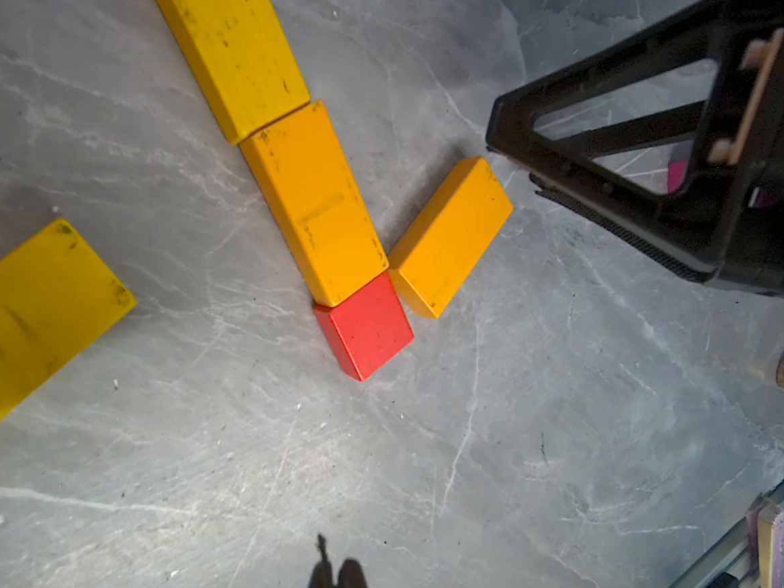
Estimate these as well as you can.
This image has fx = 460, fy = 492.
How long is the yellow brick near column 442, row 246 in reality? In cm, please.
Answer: 6.5 cm
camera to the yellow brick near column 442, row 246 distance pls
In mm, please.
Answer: 187 mm
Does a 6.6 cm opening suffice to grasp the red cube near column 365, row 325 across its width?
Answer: yes
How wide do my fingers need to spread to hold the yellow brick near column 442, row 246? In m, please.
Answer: 0.032 m
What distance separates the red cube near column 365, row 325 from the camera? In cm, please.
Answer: 17.4 cm
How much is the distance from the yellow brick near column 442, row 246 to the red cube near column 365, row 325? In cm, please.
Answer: 4.6 cm
